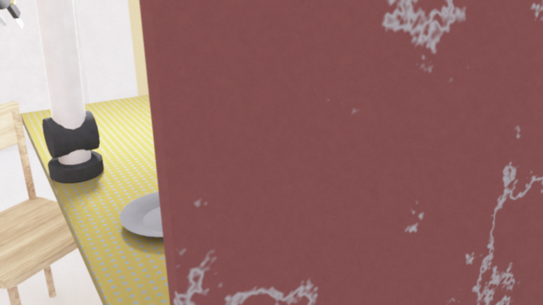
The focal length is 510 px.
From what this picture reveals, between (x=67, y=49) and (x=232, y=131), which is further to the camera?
(x=67, y=49)

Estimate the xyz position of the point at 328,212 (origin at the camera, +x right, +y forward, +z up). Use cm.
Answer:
(4.2, 37.6, -4.4)

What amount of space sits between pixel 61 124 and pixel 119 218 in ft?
0.925

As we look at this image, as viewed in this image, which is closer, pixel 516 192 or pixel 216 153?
pixel 216 153

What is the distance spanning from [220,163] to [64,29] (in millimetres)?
778

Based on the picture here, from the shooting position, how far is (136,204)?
3.127 ft

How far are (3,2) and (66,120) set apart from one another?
409 millimetres

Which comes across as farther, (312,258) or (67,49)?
(67,49)

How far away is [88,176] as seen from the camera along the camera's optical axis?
108.5 centimetres

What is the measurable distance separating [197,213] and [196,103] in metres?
0.071

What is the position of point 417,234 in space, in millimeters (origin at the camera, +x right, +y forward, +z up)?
(127, 441, -71)

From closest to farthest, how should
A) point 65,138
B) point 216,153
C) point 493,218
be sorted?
point 216,153, point 493,218, point 65,138

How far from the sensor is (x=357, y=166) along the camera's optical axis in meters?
0.377

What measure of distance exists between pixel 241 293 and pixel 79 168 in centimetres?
81.1

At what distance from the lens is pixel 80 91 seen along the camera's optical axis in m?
1.041

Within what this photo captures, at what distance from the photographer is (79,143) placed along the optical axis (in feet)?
3.502

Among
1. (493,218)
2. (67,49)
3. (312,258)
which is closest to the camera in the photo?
(312,258)

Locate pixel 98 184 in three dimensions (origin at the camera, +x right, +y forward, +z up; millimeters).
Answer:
(-366, 1073, -67)

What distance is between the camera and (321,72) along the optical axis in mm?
332

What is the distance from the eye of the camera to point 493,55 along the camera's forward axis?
1.368ft

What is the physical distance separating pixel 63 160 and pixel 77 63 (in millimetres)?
213

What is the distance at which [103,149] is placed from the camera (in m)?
1.263

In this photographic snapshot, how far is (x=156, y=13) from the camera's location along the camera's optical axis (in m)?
0.265
